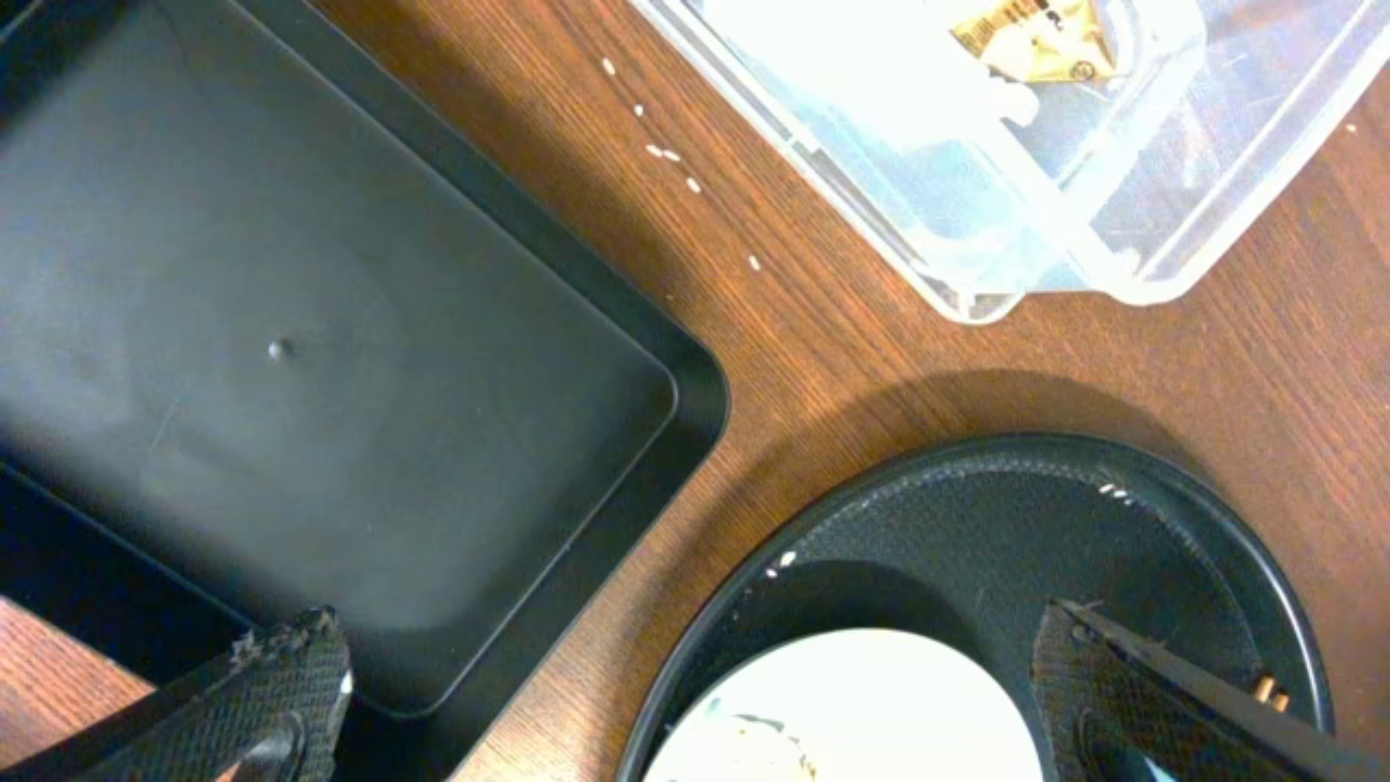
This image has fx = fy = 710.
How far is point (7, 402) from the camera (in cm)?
22.8
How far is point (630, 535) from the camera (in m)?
0.259
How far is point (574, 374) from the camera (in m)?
0.271
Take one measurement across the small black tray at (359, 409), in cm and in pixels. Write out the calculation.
Real size ≈ 19.3 cm
Opposite edges: (51, 618), (446, 128)
Apparent size = √((446 - 51)² + (618 - 128)²) = 629 px
